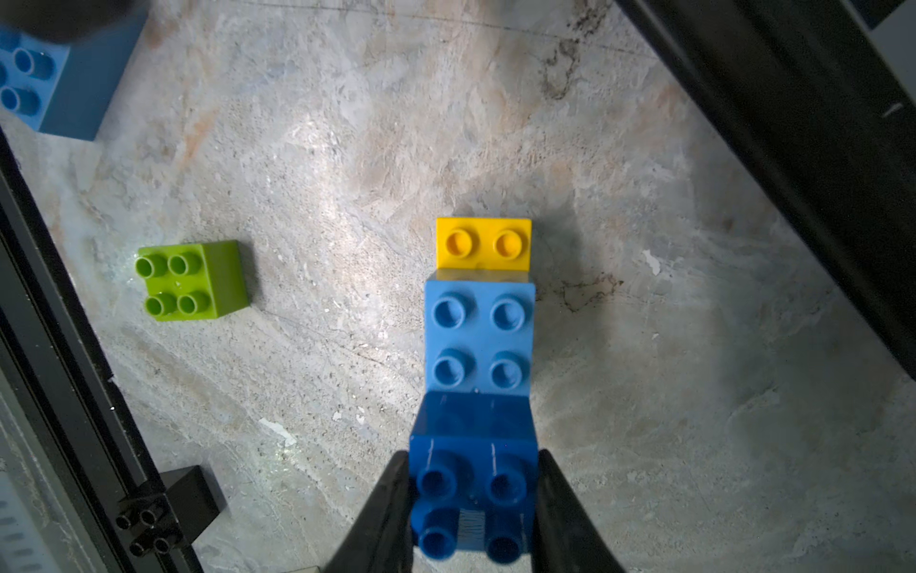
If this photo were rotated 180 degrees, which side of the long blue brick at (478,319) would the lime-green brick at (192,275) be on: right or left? right
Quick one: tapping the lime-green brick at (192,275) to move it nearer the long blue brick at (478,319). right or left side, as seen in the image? left
